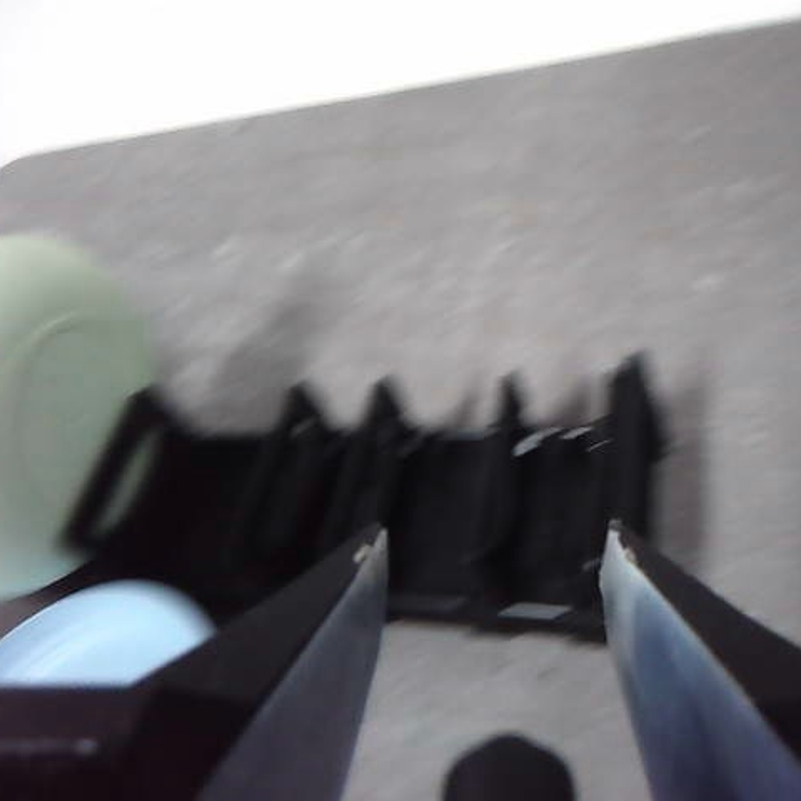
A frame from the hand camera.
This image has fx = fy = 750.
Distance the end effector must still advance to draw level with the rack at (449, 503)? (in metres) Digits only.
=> 0.255
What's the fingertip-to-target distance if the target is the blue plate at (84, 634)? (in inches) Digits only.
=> 16.1
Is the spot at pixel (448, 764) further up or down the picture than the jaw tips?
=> down
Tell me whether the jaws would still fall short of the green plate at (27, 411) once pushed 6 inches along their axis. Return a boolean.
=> true
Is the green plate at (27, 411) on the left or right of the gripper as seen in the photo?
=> left
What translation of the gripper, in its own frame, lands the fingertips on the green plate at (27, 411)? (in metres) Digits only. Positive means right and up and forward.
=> -0.249, -0.079, 0.257
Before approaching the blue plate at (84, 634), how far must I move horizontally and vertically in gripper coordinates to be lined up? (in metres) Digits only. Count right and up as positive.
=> -0.241, -0.217
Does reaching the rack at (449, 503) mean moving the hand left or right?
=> left
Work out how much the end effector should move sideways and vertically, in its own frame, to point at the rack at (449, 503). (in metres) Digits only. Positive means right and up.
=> -0.026, -0.134
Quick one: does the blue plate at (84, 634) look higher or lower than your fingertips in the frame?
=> lower
